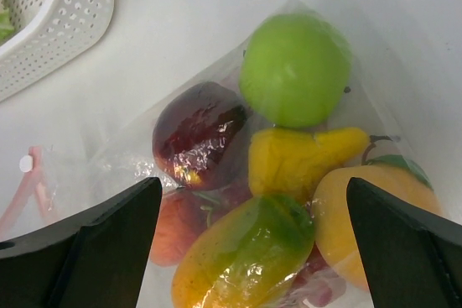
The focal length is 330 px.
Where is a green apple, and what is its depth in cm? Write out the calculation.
Location: (295, 69)
Edge pixels: (271, 122), (318, 18)
Span in the image = √((318 − 271)² + (122 − 18)²) = 114 px
True span ≈ 7.5 cm
Depth = focal length × true span / span in the image = 330 × 7.5 / 114 = 21.7 cm
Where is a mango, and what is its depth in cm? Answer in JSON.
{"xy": [240, 265], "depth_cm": 18.1}
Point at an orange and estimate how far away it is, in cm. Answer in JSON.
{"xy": [335, 220], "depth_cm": 18.0}
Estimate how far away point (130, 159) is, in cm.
35.0
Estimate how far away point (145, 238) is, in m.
0.130
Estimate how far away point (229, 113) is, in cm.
22.1
